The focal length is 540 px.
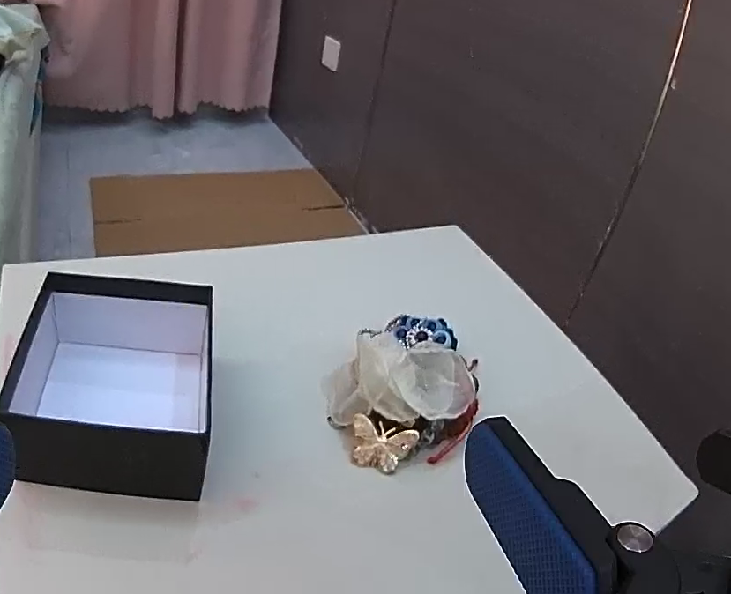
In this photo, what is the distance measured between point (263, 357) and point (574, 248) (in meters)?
0.649

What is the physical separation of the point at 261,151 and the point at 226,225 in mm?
475

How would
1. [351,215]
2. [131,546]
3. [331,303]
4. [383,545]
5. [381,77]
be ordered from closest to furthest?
[131,546] < [383,545] < [331,303] < [381,77] < [351,215]

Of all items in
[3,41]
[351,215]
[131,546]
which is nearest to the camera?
[131,546]

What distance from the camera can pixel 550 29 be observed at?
801 mm

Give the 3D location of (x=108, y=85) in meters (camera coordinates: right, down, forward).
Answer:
(-0.806, -0.688, 1.508)

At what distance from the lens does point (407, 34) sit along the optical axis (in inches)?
44.91

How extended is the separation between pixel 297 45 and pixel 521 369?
1531 mm

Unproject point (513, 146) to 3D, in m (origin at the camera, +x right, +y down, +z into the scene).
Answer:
(0.276, -0.262, 0.933)

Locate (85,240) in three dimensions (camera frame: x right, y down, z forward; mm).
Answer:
(-630, -127, 1111)

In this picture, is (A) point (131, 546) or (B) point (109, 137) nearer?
(A) point (131, 546)

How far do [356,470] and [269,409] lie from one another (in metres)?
0.067

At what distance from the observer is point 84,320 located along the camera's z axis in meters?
0.309

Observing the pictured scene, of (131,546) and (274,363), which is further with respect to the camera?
(274,363)

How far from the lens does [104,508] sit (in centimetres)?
24.2

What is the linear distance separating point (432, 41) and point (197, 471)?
1.062 metres

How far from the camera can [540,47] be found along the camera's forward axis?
830 mm

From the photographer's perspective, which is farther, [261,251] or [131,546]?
[261,251]

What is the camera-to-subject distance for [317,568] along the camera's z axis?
0.254 metres

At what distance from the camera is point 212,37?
1.567 metres

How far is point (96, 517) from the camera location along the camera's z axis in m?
0.236

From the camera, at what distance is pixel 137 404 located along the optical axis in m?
0.300

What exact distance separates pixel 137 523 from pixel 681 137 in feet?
2.499
